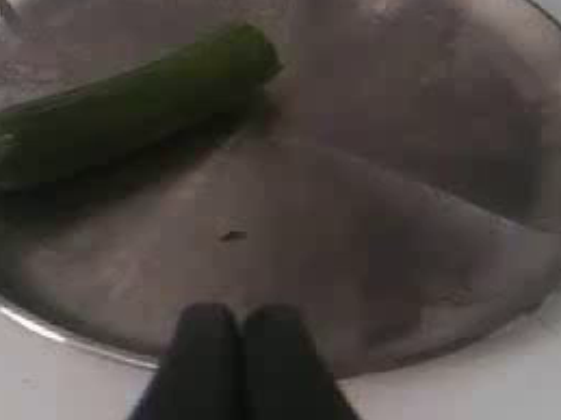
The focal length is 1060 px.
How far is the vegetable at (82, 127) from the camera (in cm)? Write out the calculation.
Actual span ≈ 3.0 cm
Edge pixels: (68, 88), (99, 169)
Apparent span = √((99 − 68)² + (169 − 88)²) = 87 px
Distance from the camera = focal length × actual span ÷ apparent span = 1060 × 3.0 ÷ 87 = 36.6 cm
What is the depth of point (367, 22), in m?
0.450
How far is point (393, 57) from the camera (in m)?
0.430
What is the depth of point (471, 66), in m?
0.426
